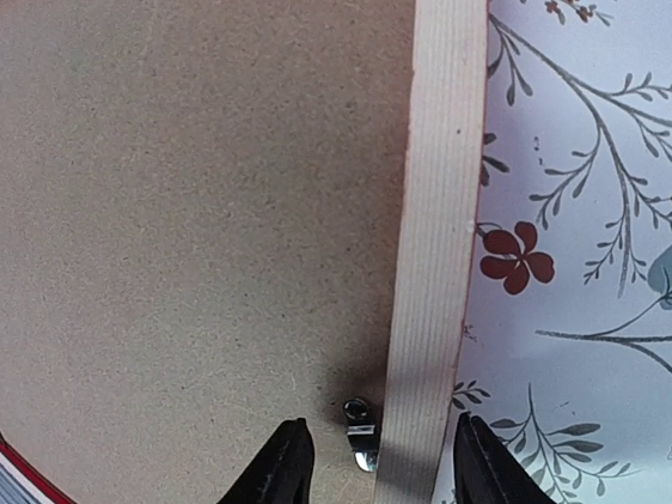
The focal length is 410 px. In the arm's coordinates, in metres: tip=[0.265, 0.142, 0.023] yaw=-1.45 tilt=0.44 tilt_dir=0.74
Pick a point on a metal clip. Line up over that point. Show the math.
Metal clip: at (364, 437)
Where the gripper would land: (383, 431)
Error right in the image ≈ -0.008 m
Error up in the image ≈ -0.007 m
Image right, in the arm's axes = (cos(yaw), sin(yaw)) = (cos(-1.45), sin(-1.45)) = (0.121, -0.993)
Image up, in the arm's axes = (-sin(yaw), cos(yaw)) = (0.993, 0.121)
Move = error right × image right + error up × image up = -0.008 × (0.121, -0.993) + (-0.007) × (0.993, 0.121) = (-0.008, 0.007) m
Goal = tip + move = (0.265, 0.142) + (-0.008, 0.007) = (0.257, 0.149) m
Distance to move = √((-0.008)² + 0.007²) = 0.011 m
Already lined up (within 0.02 m)? 0.011 < 0.02, so yes
